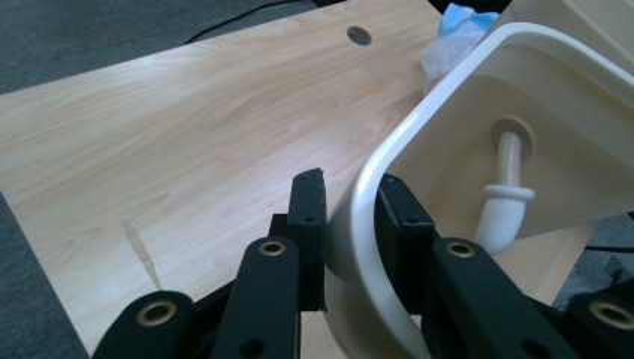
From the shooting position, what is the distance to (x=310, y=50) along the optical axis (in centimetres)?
53.6

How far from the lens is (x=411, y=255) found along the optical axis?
7.8 cm

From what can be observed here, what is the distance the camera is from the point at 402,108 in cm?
53.8

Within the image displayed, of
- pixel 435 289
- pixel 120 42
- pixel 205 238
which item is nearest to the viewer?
pixel 435 289

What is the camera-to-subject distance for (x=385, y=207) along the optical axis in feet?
0.279

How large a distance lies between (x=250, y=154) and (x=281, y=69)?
0.534ft

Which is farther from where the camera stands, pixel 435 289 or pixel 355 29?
pixel 355 29

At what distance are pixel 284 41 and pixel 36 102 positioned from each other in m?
0.341

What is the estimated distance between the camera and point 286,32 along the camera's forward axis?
53.8 cm

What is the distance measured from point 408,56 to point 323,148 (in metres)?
0.294

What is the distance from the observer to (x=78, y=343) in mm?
786

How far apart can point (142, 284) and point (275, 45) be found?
39.0cm

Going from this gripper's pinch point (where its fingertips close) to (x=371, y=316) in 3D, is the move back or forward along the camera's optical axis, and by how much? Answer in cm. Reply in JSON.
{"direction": "back", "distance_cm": 3.6}

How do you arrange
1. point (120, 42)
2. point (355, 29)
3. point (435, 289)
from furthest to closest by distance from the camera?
point (120, 42)
point (355, 29)
point (435, 289)

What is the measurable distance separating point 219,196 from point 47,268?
0.170 m

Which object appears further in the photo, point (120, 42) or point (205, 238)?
point (120, 42)

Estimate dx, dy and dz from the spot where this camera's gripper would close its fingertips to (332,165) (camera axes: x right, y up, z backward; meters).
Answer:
(0.012, 0.027, -0.331)

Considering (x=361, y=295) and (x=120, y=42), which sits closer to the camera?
(x=361, y=295)

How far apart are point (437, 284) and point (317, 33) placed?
563 millimetres

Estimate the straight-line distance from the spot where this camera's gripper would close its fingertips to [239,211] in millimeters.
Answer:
283

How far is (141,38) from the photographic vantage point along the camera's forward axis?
4.120 feet

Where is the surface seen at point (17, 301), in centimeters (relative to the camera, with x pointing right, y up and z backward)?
(-73.4, -29.8, -79.1)

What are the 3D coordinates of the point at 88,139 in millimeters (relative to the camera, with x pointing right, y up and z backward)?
(-257, 45, -363)

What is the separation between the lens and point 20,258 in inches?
32.65

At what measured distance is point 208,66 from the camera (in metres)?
0.459

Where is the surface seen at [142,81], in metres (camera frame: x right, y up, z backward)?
(-0.225, 0.127, -0.417)

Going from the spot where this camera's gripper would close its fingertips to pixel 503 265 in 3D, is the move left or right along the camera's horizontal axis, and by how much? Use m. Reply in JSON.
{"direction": "right", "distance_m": 0.252}
